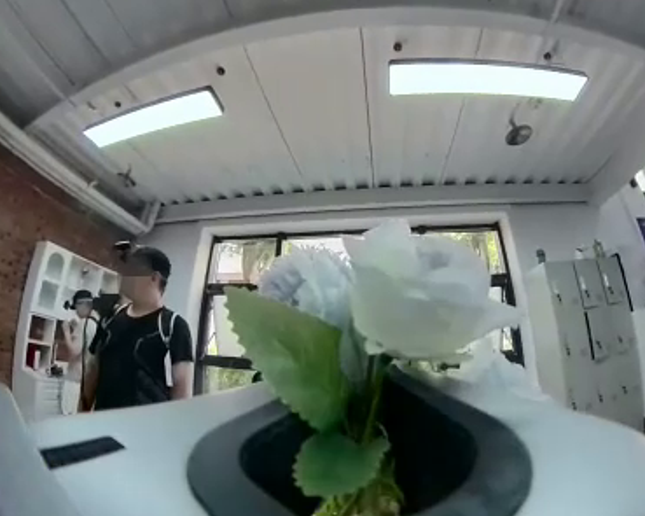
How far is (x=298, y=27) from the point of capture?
107.3 centimetres

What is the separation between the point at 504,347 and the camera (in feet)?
7.967

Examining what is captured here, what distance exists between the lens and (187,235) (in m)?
3.307

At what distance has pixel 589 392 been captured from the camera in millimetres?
1357

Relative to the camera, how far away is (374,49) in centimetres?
132.5

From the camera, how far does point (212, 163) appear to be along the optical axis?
2507mm

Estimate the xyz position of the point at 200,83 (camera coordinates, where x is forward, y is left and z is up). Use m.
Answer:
(1.621, 0.914, 1.212)

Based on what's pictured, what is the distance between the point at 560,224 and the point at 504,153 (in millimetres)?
1207

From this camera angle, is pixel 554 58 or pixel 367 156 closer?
pixel 554 58

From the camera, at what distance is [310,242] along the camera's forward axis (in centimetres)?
322.1

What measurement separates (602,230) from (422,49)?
2976 millimetres

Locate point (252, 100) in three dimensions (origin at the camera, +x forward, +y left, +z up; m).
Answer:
(1.777, 0.550, 1.147)

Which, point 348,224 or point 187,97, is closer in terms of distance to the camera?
point 187,97

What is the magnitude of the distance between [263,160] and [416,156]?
4.786 feet

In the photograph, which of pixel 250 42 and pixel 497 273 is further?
pixel 497 273

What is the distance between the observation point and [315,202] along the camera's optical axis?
2.901 metres

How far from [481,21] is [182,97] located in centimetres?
169.6

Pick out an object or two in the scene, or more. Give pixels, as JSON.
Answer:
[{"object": "held flowers", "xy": [402, 298]}]
